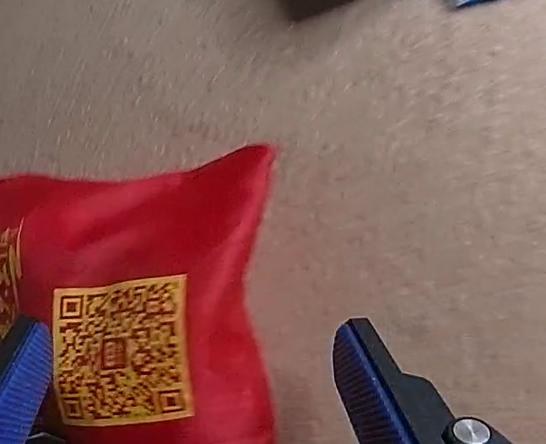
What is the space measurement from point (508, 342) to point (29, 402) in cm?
12.4

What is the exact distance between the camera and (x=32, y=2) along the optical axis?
0.751 feet

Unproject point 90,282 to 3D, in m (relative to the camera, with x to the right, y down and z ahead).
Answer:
(-0.047, 0.016, 0.128)

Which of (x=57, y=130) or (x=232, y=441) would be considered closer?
(x=232, y=441)

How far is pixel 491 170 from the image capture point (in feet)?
0.486

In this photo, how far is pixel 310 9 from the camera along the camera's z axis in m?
0.179

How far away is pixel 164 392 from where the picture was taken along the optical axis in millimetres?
120

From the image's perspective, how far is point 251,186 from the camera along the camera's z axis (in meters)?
0.137

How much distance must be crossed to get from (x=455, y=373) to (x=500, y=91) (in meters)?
0.086

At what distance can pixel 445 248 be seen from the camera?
0.484ft

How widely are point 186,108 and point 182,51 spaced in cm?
2.5

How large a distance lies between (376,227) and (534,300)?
5.3 cm

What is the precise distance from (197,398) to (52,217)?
2.53 inches

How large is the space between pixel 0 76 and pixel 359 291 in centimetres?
19.5

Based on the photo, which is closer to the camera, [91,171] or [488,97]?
[488,97]

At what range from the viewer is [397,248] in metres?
0.152

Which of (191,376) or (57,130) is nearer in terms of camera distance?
(191,376)

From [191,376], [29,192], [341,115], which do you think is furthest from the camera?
[341,115]

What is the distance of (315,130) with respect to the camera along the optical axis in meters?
0.168

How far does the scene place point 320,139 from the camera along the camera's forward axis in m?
0.167

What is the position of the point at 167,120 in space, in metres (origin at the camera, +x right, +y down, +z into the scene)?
(-0.038, -0.037, 0.186)

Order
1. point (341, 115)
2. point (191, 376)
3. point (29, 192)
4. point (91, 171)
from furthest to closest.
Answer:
point (91, 171) → point (341, 115) → point (29, 192) → point (191, 376)

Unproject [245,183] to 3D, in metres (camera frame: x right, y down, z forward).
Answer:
(-0.007, -0.010, 0.137)
